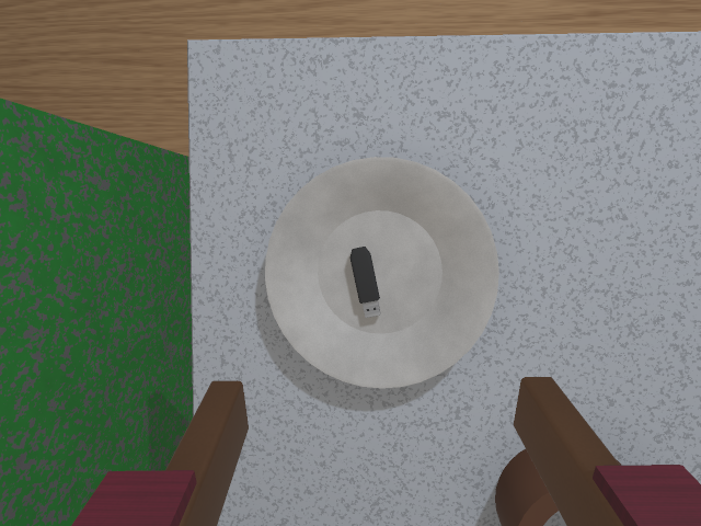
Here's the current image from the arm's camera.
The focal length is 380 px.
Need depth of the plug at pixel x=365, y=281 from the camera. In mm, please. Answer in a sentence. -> The estimated depth of the plug at pixel x=365, y=281 from the camera is 287 mm.
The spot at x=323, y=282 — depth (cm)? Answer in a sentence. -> The spot at x=323, y=282 appears at a camera distance of 30.0 cm.
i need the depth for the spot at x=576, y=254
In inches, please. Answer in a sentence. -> The estimated depth of the spot at x=576, y=254 from the camera is 11.1 in.
